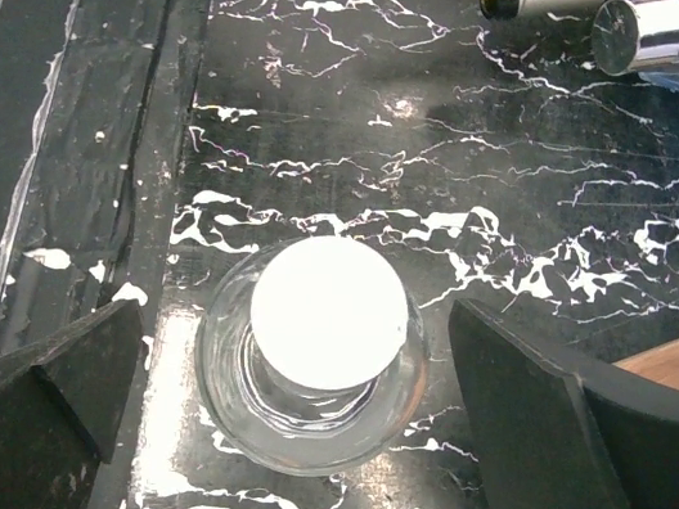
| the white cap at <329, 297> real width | 1.3 in |
